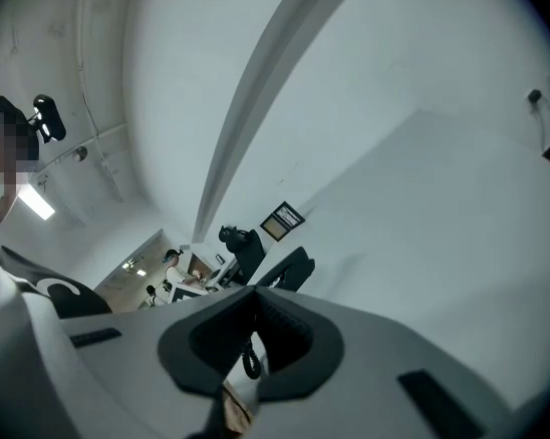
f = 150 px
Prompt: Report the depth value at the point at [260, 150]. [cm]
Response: Approx. 94.5 centimeters

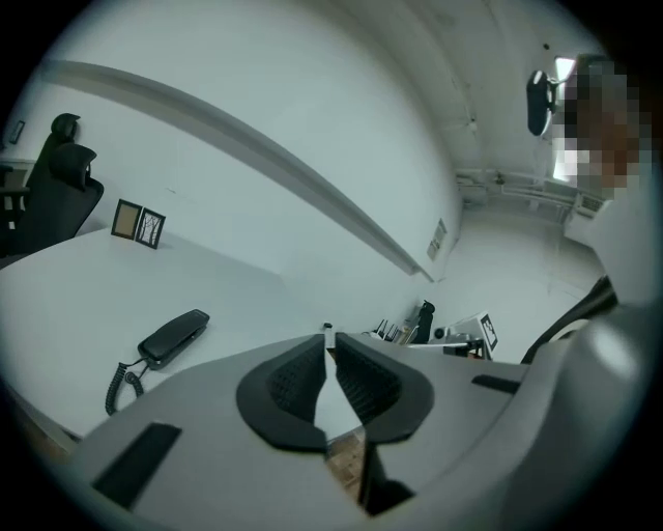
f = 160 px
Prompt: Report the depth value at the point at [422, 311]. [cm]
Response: Approx. 205.0 centimeters

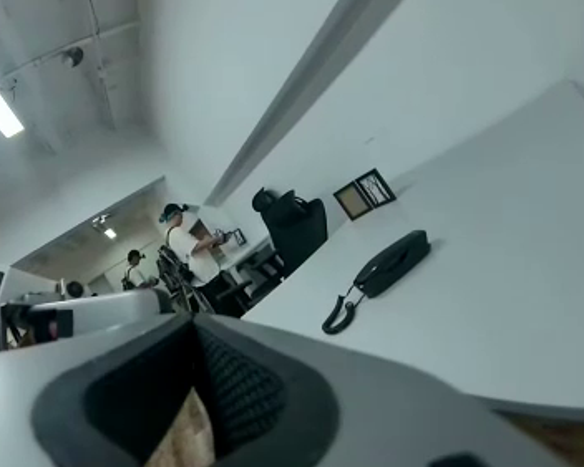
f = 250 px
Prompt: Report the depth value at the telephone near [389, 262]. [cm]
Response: Approx. 53.6 centimeters

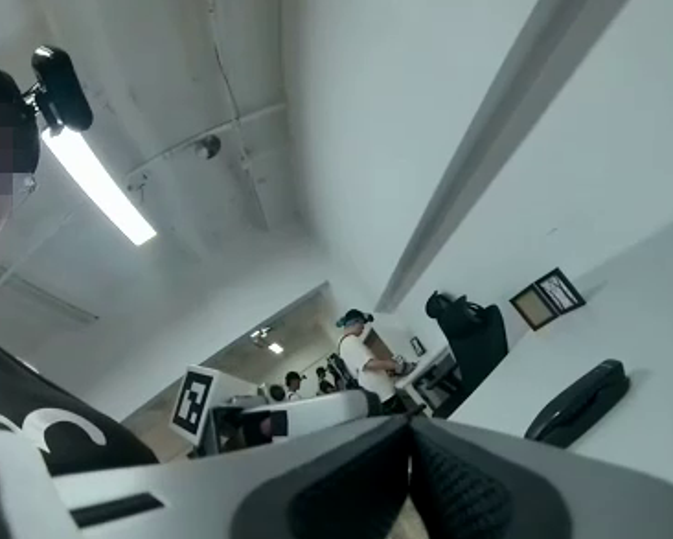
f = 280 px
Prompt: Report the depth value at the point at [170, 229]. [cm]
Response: Approx. 278.6 centimeters

